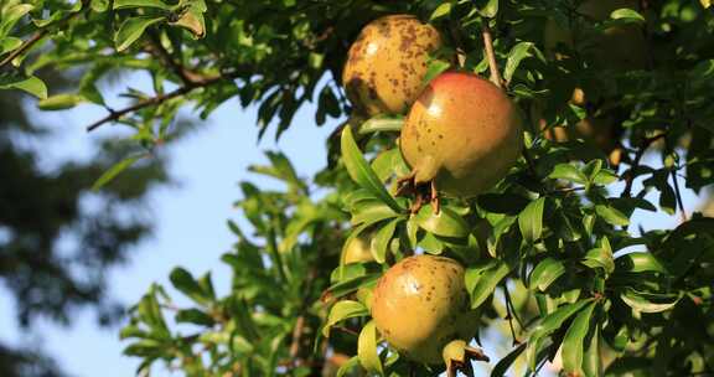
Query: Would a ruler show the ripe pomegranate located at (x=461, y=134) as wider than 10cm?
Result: no
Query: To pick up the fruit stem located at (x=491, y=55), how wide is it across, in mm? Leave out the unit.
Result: 6
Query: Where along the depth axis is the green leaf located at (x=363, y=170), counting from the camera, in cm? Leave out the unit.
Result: 94.7
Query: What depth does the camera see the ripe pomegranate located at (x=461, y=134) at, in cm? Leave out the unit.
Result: 87.6
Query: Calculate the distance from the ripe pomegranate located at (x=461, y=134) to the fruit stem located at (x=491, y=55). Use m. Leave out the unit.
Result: 0.070
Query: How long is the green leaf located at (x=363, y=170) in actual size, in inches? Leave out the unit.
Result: 2.4
